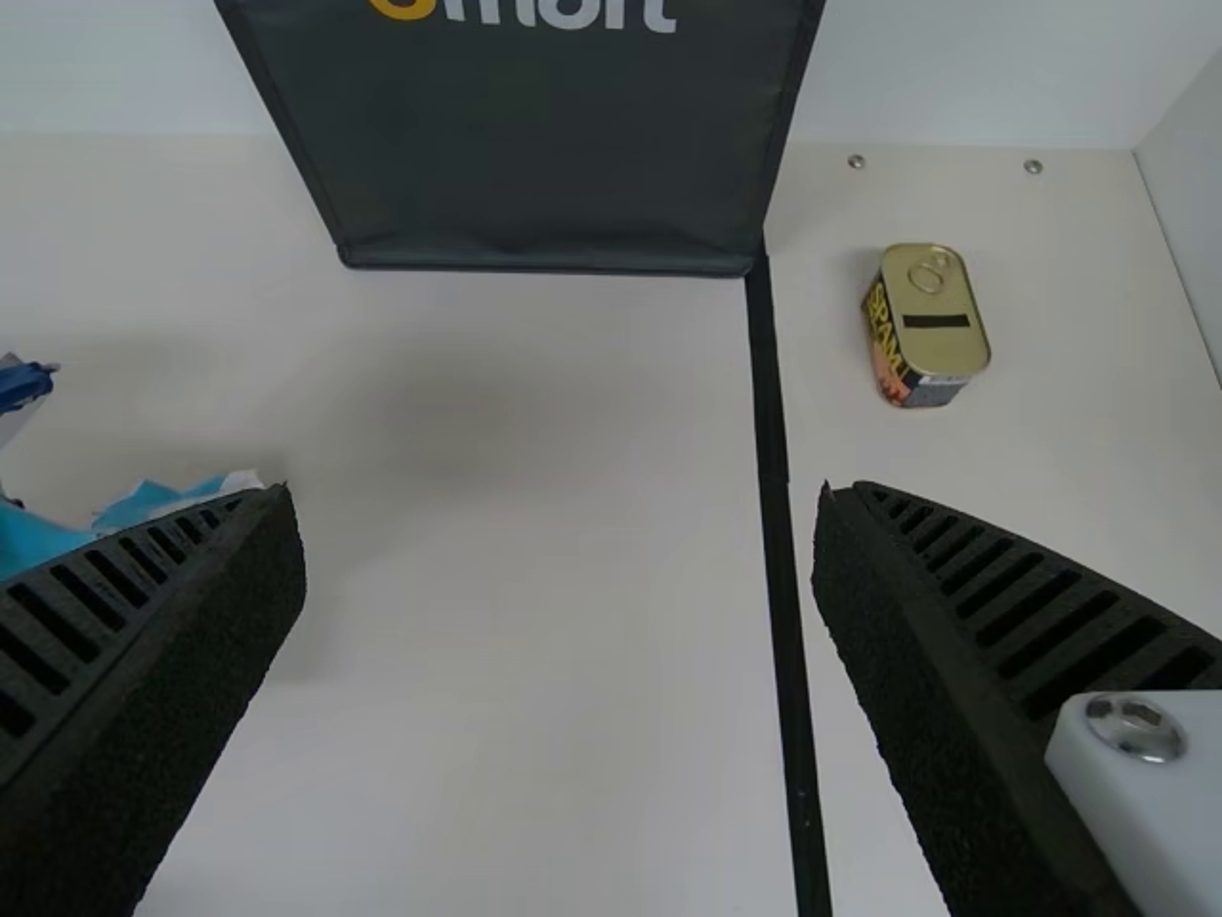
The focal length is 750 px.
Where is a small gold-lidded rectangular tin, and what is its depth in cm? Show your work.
Location: (923, 316)
Opposite edges: (901, 246), (944, 404)
Apparent span = sqrt((944 - 901)^2 + (404 - 246)^2) = 164 px
Physical span: about 10.7 cm
Depth = focal length * physical span / apparent span = 750 * 10.7 / 164 = 48.9 cm
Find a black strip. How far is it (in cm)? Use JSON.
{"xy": [760, 325], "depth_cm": 51.4}
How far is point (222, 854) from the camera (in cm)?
37.5
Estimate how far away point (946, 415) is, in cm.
48.9
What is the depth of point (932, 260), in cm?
48.5
